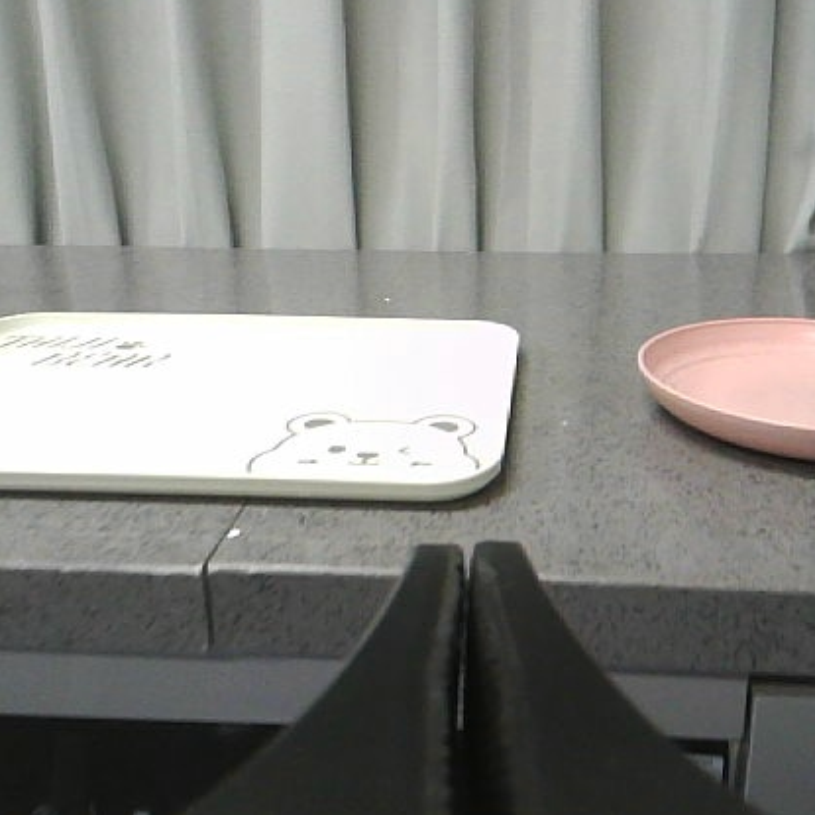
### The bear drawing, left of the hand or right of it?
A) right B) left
B

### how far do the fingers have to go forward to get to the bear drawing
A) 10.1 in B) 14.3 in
B

